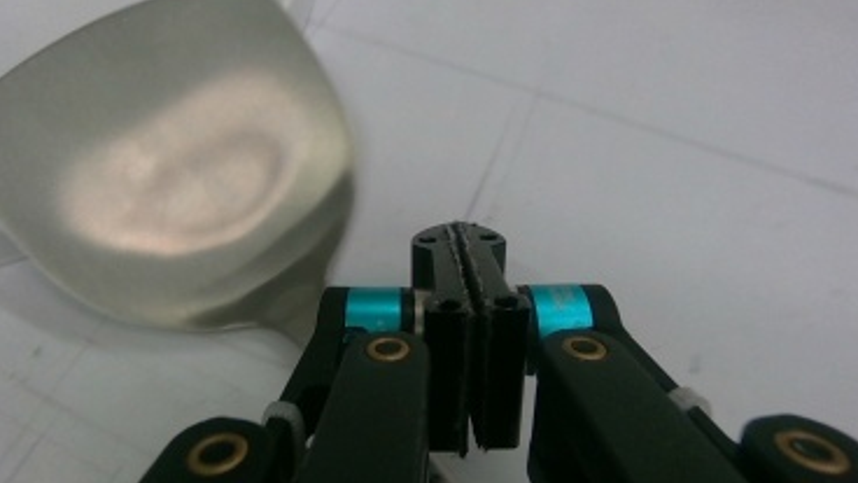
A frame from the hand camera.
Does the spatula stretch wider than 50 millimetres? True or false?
True.
